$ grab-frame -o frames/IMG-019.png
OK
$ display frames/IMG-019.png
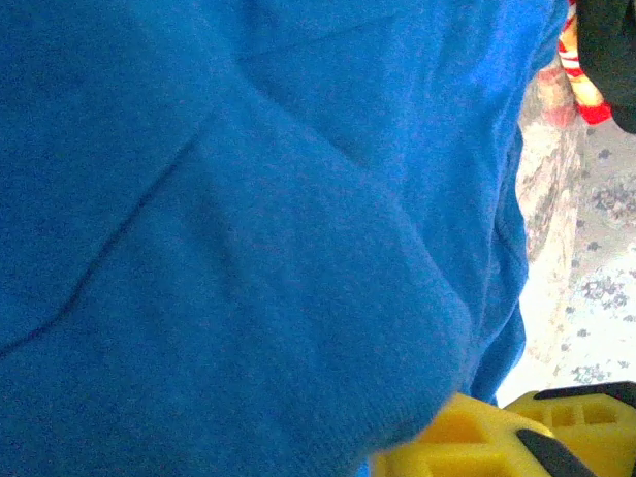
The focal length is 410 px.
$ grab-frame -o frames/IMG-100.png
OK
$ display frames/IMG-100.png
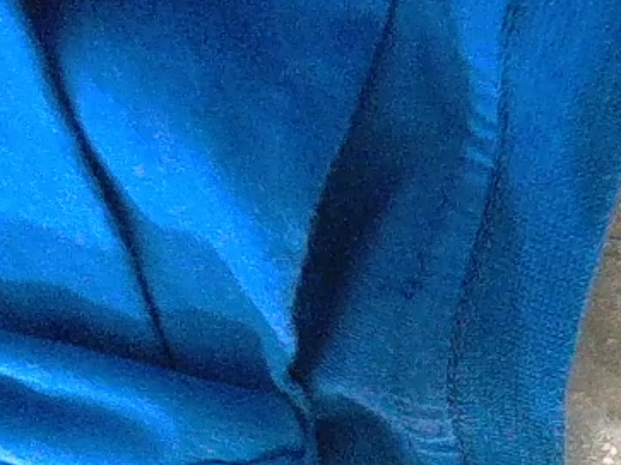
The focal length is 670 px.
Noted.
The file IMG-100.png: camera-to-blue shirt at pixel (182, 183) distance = 9.0 cm.
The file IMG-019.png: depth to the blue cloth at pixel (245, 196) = 6.6 cm.
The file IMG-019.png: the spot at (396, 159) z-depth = 10.2 cm.
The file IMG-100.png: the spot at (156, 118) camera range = 8.8 cm.
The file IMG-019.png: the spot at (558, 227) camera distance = 37.2 cm.
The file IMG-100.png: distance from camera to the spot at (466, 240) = 8.7 cm.
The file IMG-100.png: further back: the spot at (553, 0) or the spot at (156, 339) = The spot at (156, 339).
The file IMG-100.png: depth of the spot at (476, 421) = 9.4 cm.
